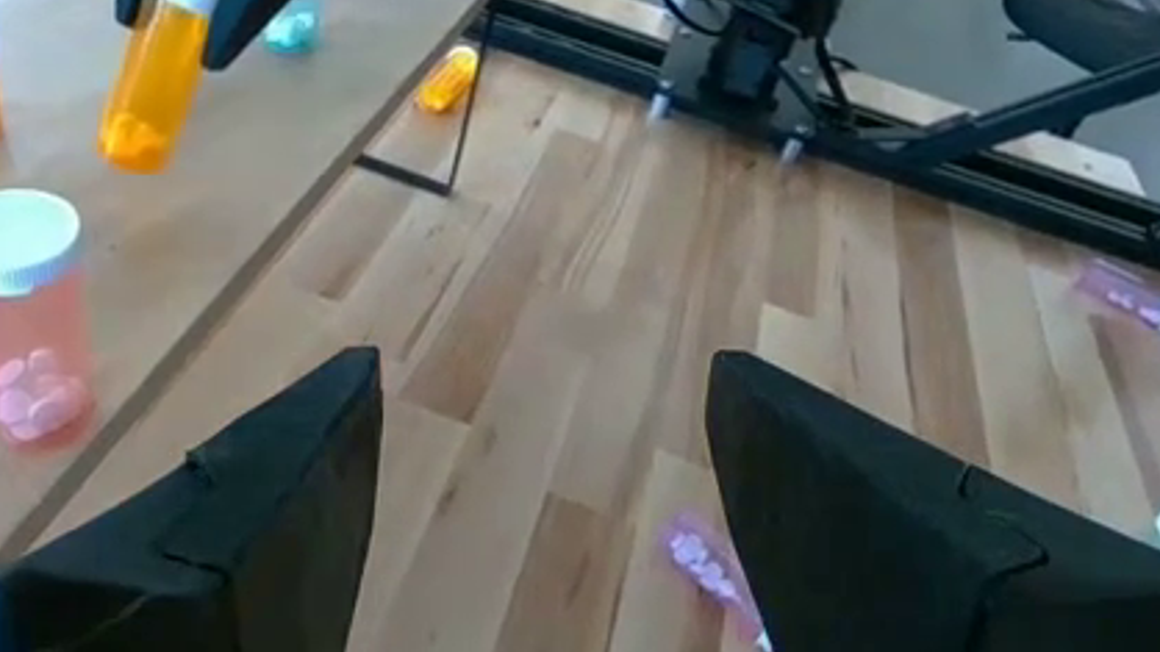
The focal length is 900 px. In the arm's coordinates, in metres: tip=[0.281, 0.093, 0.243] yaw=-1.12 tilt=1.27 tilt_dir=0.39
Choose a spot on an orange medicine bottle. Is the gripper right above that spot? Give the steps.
Orange medicine bottle: at (159, 79)
Where the gripper would land: below the image
Error right in the image ≈ -0.099 m
Error up in the image ≈ 0.172 m
Image right, in the arm's axes = (cos(yaw), sin(yaw)) = (cos(-1.12), sin(-1.12)) = (0.436, -0.900)
Image up, in the arm's axes = (-sin(yaw), cos(yaw)) = (0.900, 0.436)
Move = error right × image right + error up × image up = -0.099 × (0.436, -0.900) + 0.172 × (0.900, 0.436) = (0.112, 0.164) m
Goal = tip + move = (0.281, 0.093) + (0.112, 0.164) = (0.393, 0.257) m
Distance to move = √(0.112² + 0.164²) = 0.199 m
Lined up (within 0.02 m)? 0.199 ≥ 0.02, so no
